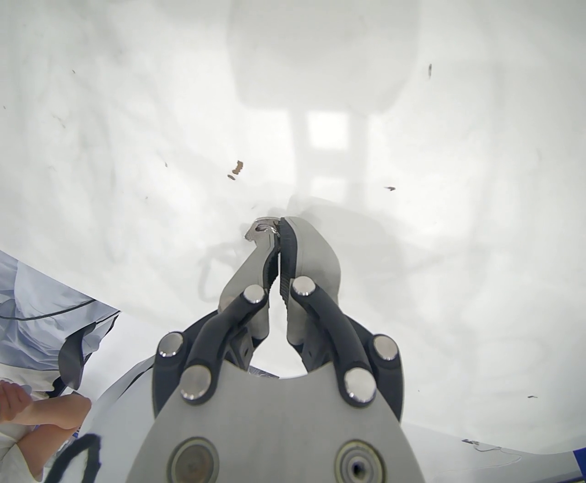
Q1. Compare the depth of pixel (65,152) and pixel (58,213); which is closer to the camera?
A1. Pixel (65,152).

Q2. Say how much deeper pixel (483,253) sits than pixel (208,34).
A2. 24mm.

Q3. In this image, is pixel (316,17) over 41mm away from the camera?
A3. Yes.

Q4. What distance separates pixel (495,237) from the camera?
A4. 103mm.

Q5. Compute the depth of pixel (238,51) in camera coordinates.
A5. 87mm.

Q6. Using depth, how far is pixel (208,34) from pixel (238,51)?
A6. 14mm.

